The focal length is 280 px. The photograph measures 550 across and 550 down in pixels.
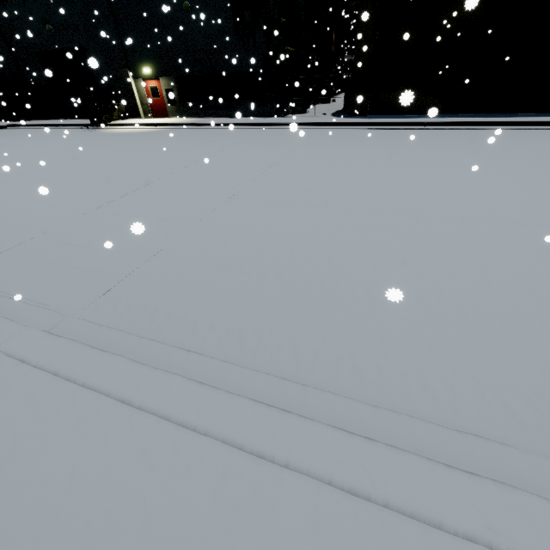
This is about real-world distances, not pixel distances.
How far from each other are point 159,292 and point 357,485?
129 inches

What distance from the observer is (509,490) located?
67.0 inches

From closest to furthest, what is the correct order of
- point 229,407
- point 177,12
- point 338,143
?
1. point 229,407
2. point 338,143
3. point 177,12

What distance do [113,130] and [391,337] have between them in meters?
22.0

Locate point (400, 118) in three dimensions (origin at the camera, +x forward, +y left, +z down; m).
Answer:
(14.34, -6.52, -8.18)

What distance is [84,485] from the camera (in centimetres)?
186

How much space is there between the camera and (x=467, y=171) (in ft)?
25.0

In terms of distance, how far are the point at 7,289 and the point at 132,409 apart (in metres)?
3.60

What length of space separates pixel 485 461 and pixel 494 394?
70cm

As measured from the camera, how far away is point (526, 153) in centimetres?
878

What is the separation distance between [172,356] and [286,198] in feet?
15.8

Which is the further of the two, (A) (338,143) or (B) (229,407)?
(A) (338,143)

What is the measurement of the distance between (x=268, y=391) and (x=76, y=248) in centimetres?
475

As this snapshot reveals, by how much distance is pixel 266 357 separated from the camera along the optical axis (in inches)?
116

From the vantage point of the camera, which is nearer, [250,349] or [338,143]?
[250,349]

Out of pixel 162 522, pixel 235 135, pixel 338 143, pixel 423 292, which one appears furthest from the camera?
pixel 235 135

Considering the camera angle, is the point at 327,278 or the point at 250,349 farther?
the point at 327,278

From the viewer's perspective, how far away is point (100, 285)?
13.5ft

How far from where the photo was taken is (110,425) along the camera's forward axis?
2.17 metres

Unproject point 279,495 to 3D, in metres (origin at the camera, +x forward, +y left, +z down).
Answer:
(1.76, -0.03, 1.41)

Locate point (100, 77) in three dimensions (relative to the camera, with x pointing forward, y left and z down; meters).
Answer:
(20.05, 12.69, -14.38)

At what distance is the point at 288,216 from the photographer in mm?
5781

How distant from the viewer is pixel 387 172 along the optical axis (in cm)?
793
